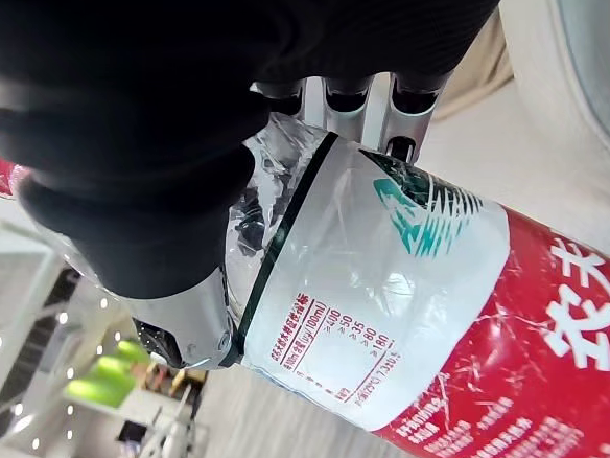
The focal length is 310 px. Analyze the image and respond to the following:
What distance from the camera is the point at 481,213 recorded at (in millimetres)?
94

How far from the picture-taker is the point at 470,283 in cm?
8.5

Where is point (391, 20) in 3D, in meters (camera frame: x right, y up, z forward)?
(0.017, 0.041, 0.063)

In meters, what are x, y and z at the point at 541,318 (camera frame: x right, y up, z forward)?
(0.060, -0.023, 0.082)

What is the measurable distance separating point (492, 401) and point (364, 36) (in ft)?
0.304

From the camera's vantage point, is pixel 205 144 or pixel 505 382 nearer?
pixel 205 144

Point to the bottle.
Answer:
(401, 305)

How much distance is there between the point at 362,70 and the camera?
80 millimetres

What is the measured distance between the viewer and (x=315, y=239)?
0.280 ft

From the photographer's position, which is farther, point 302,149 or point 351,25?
point 302,149

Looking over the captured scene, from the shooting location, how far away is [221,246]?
7.1 cm

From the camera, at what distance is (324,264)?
0.085 metres

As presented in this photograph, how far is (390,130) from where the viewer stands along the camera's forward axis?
0.142 metres

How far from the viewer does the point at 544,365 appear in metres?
0.081

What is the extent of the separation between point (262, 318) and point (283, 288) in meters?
0.013

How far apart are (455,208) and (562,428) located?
62 mm

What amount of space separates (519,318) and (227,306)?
7.8 cm
